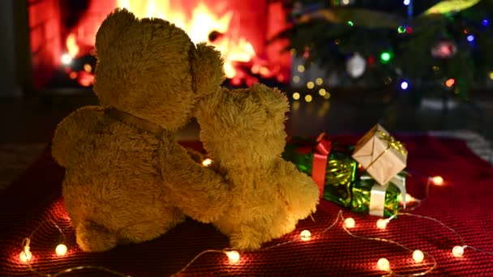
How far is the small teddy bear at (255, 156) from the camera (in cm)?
87.9
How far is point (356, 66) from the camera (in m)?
2.186
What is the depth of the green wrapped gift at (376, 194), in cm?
107.7
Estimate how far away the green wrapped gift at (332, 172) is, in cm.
112.3
